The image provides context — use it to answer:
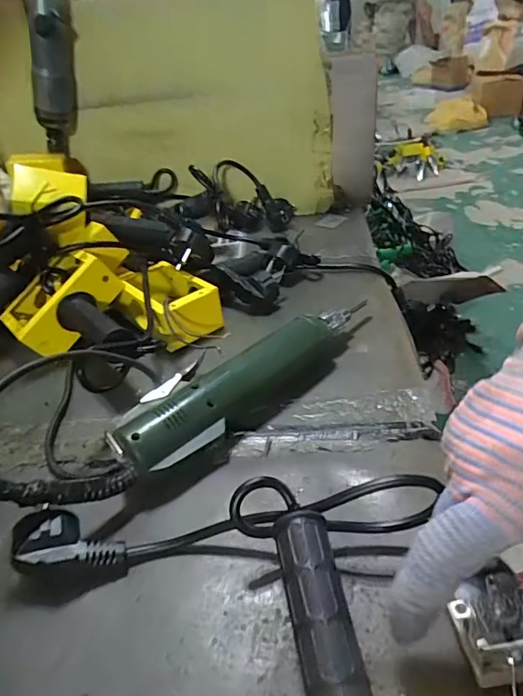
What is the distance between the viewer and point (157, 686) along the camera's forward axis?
0.708ft

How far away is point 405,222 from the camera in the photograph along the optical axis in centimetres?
168.1

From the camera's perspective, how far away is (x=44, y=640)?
0.238m

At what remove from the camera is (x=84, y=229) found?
0.455 m

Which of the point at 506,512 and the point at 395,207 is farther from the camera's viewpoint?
the point at 395,207

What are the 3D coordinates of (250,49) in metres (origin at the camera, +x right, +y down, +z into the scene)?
(-0.014, -0.384, 0.596)

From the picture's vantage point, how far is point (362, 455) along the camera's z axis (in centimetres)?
31.0

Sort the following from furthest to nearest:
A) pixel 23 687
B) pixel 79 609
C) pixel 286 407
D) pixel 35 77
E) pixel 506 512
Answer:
pixel 35 77 → pixel 286 407 → pixel 79 609 → pixel 23 687 → pixel 506 512

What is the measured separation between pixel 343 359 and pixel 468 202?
2.435 meters

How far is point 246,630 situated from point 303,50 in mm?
599

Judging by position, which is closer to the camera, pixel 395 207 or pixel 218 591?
pixel 218 591

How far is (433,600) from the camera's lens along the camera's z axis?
18.3cm

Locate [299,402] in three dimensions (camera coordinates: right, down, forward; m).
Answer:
(0.029, 0.042, 0.355)

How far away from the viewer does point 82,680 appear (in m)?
0.221

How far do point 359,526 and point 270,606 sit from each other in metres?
0.062

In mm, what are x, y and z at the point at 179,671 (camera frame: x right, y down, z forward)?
(-39, 154, 220)

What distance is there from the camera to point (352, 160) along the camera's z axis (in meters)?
0.617

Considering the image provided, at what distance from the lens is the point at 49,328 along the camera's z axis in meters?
0.409

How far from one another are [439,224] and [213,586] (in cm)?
186.8

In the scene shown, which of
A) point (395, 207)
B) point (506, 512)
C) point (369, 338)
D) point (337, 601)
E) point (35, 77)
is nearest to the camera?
point (506, 512)

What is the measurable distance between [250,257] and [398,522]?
0.325m

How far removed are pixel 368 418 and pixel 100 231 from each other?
1.015 ft

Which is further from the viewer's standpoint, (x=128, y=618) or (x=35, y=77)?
(x=35, y=77)
